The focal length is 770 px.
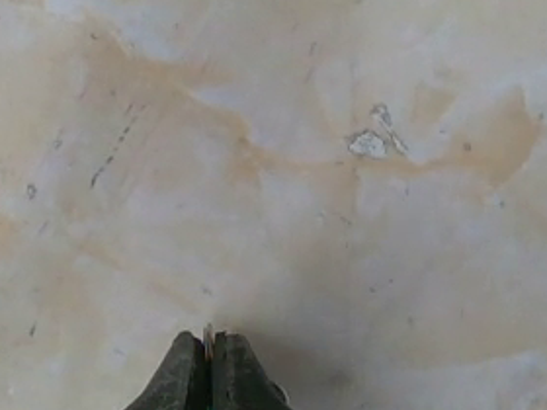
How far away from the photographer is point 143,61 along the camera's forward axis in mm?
170

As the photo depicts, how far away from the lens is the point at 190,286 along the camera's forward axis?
6.37 inches

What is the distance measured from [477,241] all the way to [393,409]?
1.52 inches

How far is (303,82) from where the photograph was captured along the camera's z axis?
167mm

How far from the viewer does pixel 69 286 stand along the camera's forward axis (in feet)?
0.535

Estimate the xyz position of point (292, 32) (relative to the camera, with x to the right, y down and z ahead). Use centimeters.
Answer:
(0.4, -3.7, 16.9)

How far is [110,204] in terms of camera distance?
165 millimetres

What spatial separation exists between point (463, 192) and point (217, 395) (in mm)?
75

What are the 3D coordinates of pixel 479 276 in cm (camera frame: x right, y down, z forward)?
(4.2, 1.5, 15.9)

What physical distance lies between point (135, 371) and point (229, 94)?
63 mm

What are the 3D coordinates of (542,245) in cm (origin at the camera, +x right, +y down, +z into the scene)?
(5.5, 0.8, 15.9)

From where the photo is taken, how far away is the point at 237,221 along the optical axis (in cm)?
16.3

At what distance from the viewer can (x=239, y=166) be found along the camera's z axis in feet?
0.542

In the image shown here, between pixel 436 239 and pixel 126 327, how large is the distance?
0.068m

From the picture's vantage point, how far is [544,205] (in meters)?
0.161

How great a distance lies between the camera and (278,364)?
159 mm

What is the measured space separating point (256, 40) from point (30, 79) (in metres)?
0.051

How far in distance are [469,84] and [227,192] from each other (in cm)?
5.6
